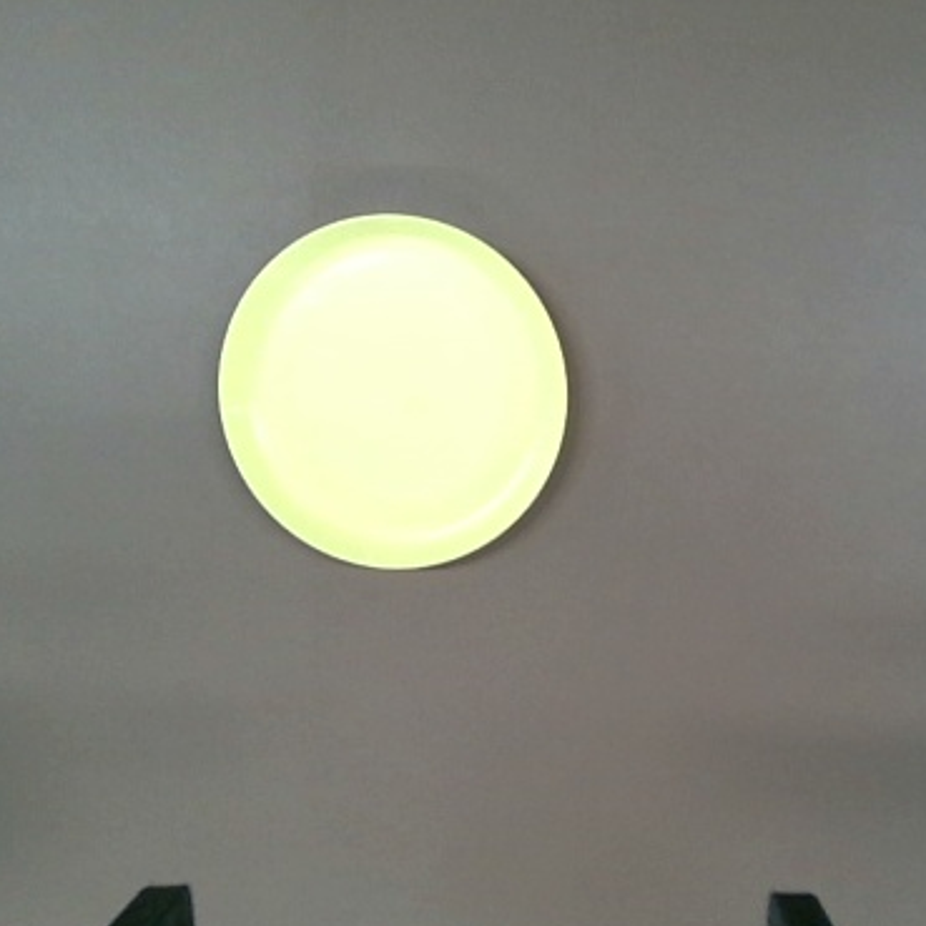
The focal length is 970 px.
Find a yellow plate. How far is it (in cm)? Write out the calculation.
Pixel: (390, 357)
Edge pixels: (392, 214), (392, 568)
Size in the image = 568 - 214 = 354 px
Physical size ≈ 18.6 cm
Depth = focal length × physical size / size in the image = 970 × 18.6 / 354 = 51.0 cm
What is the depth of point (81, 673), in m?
0.565
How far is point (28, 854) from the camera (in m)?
0.588
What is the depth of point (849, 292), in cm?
51.3
